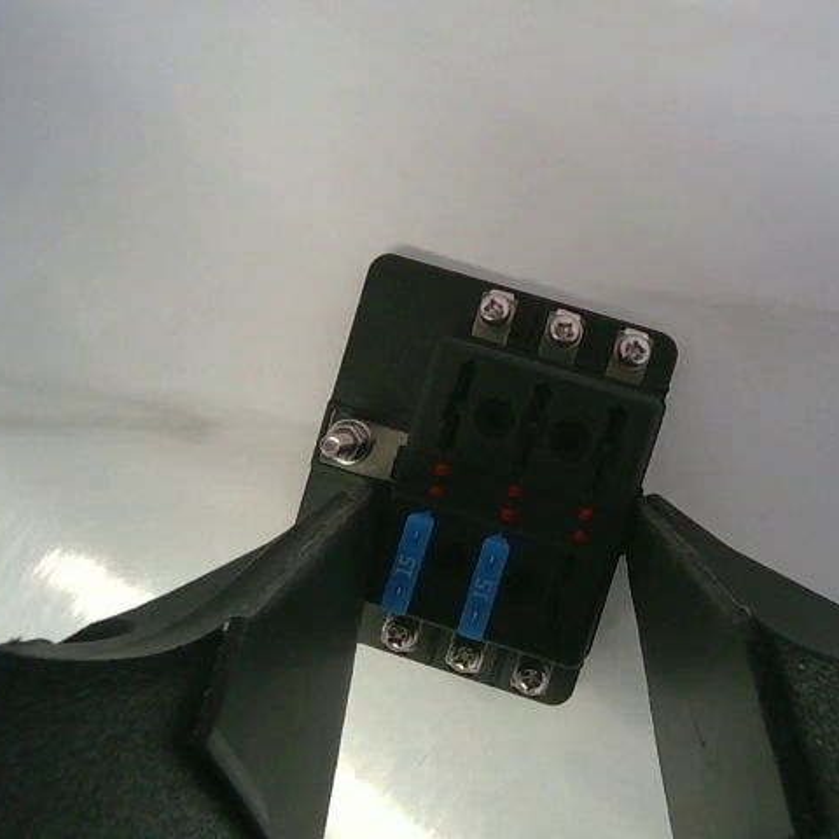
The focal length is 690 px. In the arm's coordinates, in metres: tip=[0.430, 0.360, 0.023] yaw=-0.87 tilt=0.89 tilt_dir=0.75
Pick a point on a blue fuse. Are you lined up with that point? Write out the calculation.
Blue fuse: at (495, 549)
Spot straight below the gripper: (487, 507)
Offset right in the image ≈ 0.004 m
Offset up in the image ≈ -0.006 m
Image right, in the arm's axes = (cos(yaw), sin(yaw)) = (cos(-0.87), sin(-0.87)) = (0.645, -0.764)
Image up, in the arm's axes = (-sin(yaw), cos(yaw)) = (0.764, 0.645)
Move = offset right * image right + offset up * image up = 0.004 * (0.645, -0.764) + (-0.006) * (0.764, 0.645) = (-0.002, -0.007) m
Target = tip + move = (0.430, 0.360) + (-0.002, -0.007) = (0.428, 0.353) m
Length of the move = sqrt((-0.002)^2 + (-0.007)^2) = 0.007 m
Lined up (within 0.02 m)? 0.007 < 0.02, so yes
